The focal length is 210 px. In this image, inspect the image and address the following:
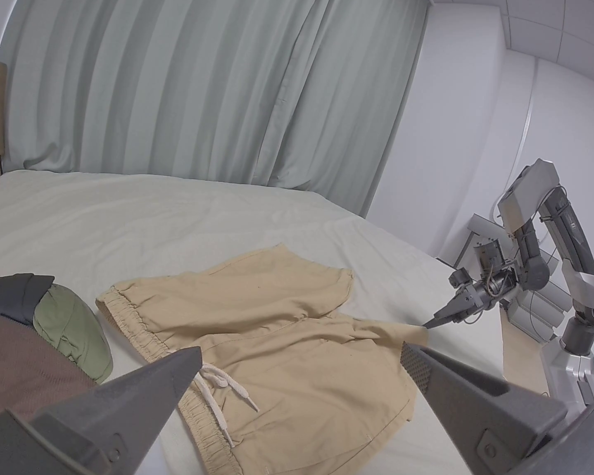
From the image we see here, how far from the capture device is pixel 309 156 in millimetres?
1504

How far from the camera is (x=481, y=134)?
5.303 feet

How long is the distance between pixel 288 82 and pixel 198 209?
3.200 feet

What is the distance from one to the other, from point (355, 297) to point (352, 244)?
360 millimetres

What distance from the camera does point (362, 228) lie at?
3.731ft

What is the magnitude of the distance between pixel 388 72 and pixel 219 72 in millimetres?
1481

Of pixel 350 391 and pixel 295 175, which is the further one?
pixel 295 175

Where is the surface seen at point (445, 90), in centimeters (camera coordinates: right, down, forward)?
(150.4, -150.9, 164.3)

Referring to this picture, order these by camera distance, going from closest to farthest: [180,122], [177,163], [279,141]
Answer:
[180,122], [177,163], [279,141]

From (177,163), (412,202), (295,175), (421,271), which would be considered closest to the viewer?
(421,271)

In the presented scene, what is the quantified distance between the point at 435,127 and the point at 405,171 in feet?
1.861

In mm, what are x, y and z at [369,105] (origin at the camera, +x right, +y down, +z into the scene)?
(606, -1115, 1585)

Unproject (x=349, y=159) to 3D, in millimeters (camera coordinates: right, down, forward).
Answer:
(465, -699, 1820)

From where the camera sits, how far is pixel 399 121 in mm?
1867

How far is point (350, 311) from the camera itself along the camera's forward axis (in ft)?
1.424

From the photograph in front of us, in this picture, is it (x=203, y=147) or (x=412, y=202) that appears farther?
(x=412, y=202)

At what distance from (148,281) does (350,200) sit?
1943 millimetres

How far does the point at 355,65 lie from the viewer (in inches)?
51.55

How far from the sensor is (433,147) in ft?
6.035

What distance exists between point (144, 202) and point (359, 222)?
1.082m

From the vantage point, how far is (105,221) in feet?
1.429

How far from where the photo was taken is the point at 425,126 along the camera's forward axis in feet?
5.959

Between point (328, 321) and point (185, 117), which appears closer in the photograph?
point (328, 321)
